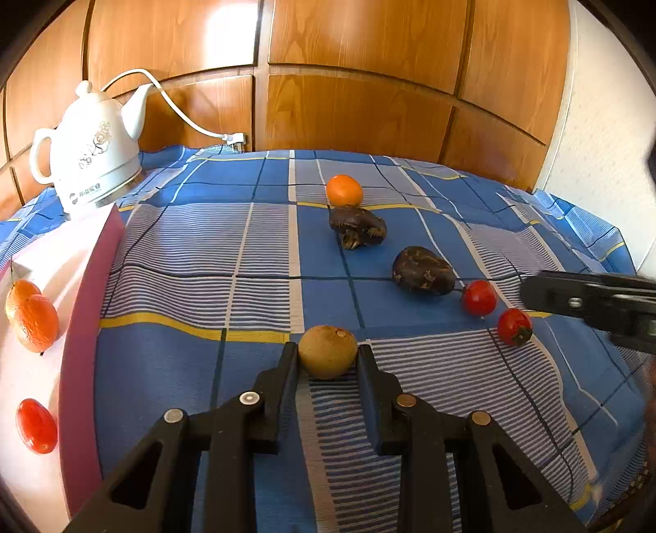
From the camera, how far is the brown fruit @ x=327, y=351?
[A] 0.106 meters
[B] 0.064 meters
A
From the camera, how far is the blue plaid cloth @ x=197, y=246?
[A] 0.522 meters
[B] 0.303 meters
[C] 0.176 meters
C
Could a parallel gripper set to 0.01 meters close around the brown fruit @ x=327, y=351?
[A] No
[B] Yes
A
